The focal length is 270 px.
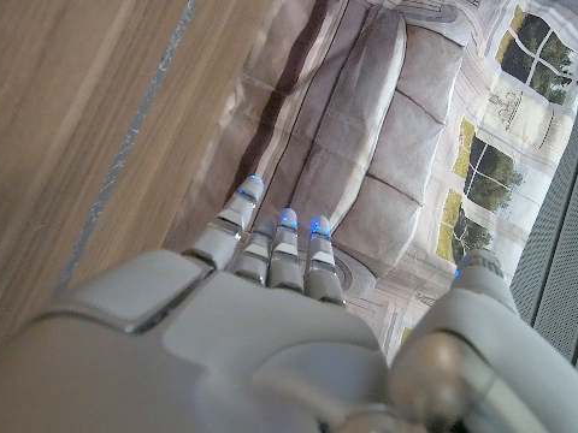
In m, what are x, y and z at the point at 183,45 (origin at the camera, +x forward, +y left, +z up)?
(0.318, 0.114, 0.175)

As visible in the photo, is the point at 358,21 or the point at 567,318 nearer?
the point at 358,21

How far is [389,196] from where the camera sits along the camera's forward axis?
1.754 feet

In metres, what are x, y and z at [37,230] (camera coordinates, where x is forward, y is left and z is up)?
(0.227, 0.190, -0.010)

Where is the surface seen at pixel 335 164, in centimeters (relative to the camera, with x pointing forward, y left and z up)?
(52.9, -9.5, 9.5)

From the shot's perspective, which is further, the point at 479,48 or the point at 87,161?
the point at 479,48

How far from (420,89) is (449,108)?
9.5cm

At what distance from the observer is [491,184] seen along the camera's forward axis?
668 mm

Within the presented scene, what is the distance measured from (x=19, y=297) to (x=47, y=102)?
14.8 cm

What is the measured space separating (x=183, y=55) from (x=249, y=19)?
23.1 cm

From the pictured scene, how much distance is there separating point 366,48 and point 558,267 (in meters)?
1.273

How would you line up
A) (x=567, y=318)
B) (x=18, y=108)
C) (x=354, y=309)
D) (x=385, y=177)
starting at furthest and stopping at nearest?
(x=567, y=318), (x=354, y=309), (x=385, y=177), (x=18, y=108)

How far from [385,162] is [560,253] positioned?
1198 millimetres

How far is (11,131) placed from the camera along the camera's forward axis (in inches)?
6.94

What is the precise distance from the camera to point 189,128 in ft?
1.405

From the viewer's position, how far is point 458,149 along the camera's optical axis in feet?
2.000

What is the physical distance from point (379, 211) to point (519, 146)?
485 millimetres

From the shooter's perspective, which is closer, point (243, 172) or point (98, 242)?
point (98, 242)

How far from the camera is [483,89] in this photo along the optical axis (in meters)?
0.659

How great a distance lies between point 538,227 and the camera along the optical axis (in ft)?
3.874

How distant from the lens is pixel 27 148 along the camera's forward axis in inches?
7.47

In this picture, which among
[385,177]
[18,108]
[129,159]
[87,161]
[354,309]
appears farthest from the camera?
[354,309]

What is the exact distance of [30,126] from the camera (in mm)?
187
